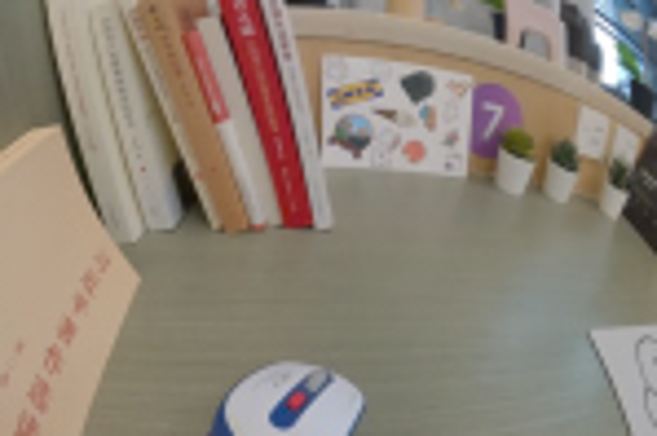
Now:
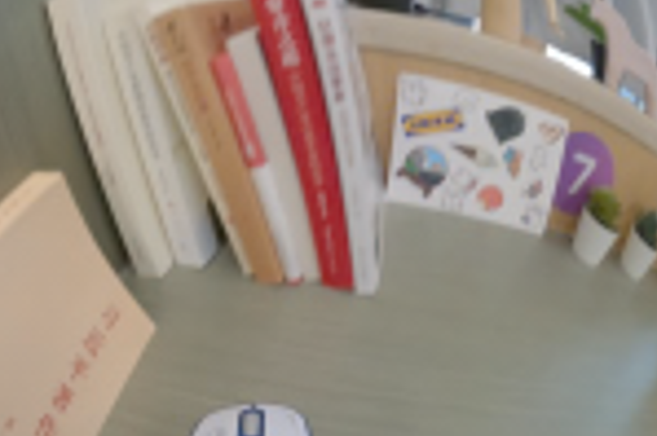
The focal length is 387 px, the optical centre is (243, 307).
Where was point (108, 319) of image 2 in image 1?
[100, 263]
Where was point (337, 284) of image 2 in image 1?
[297, 224]
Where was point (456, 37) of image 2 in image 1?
[368, 20]
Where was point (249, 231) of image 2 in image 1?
[216, 182]
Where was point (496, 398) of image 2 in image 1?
[459, 289]
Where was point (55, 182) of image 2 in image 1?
[52, 133]
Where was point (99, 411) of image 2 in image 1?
[100, 352]
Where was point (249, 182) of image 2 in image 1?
[215, 136]
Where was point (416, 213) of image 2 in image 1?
[350, 173]
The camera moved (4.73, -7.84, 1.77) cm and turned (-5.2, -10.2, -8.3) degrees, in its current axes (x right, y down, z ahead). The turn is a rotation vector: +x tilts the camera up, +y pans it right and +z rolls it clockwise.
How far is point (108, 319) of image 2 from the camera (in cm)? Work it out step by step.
Match in image 1: (100, 263)
Lens distortion: too large to triangulate
Estimated depth: about 26.7 cm
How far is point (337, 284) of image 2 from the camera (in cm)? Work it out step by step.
Match in image 1: (297, 224)
Lens distortion: small
Corrected for the turn = (297, 224) rotated by (5.2, 10.2, 8.3) degrees = (387, 196)
Disparity in y = 196 - 284 = -88 px
Pixels from centre = 196 - 307 = -111 px
Depth = (focal length * move down - pixels from centre * move ahead) / disparity = (387 * (-7.84) - (-111) * 1.77) / (-88) = (-3034.08 - (-196.47)) / (-88) = -2837.61 / (-88) = 32.2 cm
